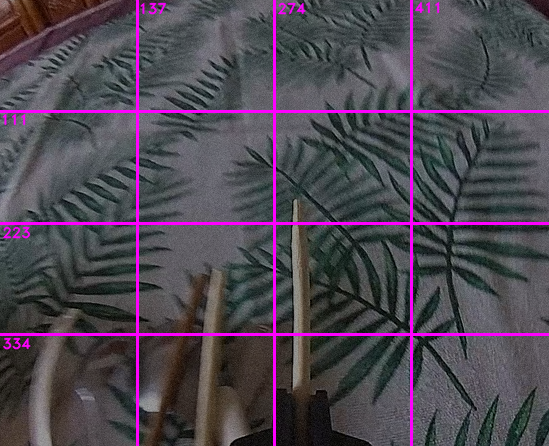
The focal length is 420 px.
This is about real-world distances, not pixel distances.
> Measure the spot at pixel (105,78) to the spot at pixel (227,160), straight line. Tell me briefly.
Around 21.8 centimeters.
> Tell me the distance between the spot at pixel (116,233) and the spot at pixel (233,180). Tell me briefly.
Somewhere around 7.6 centimeters.
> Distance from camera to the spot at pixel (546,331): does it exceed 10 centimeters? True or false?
true
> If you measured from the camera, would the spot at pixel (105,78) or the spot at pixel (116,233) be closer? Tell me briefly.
The spot at pixel (116,233), it seems.
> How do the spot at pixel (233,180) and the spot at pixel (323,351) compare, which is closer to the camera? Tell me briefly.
The spot at pixel (323,351), I think.
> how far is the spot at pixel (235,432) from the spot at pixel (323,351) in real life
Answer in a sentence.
I'd say 5.0 centimeters.
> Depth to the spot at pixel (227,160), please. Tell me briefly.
25.2 centimeters, roughly.
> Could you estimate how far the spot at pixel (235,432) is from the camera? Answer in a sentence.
I'd say 14.1 centimeters.
